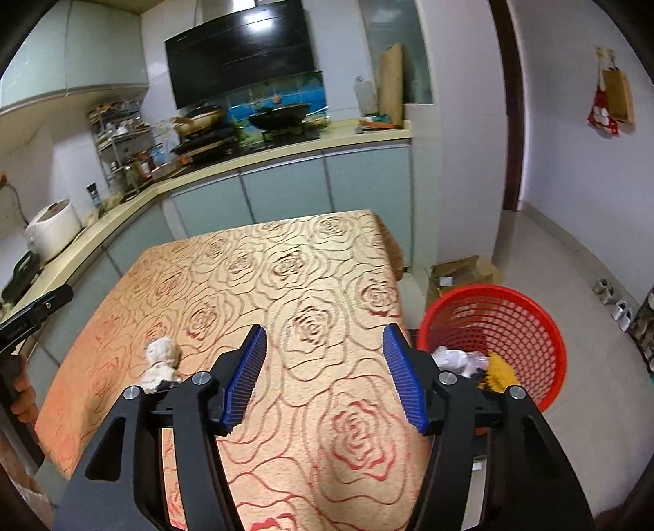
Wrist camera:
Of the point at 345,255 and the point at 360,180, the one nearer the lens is the point at 345,255.
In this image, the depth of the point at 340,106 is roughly 1296 millimeters.
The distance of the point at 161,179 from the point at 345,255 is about 1243 millimeters.
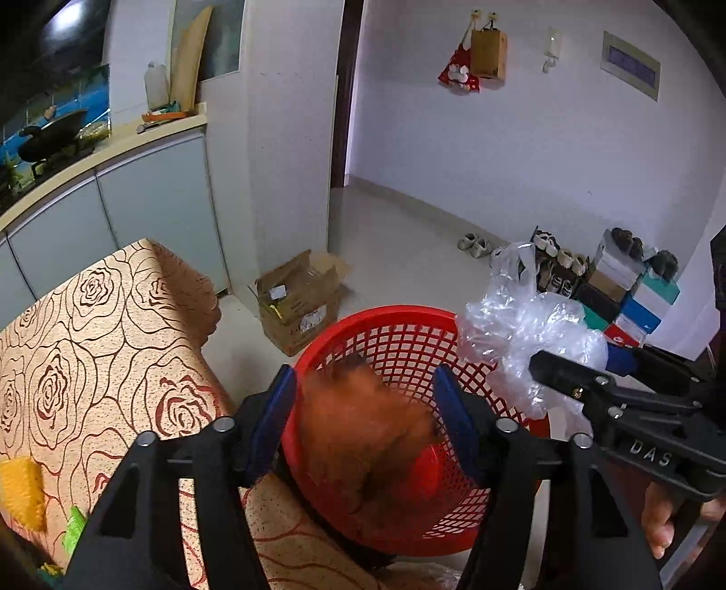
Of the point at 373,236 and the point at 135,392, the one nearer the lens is the point at 135,392.
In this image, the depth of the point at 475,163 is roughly 1508 millimeters.
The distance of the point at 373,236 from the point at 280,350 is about 922 millimeters.
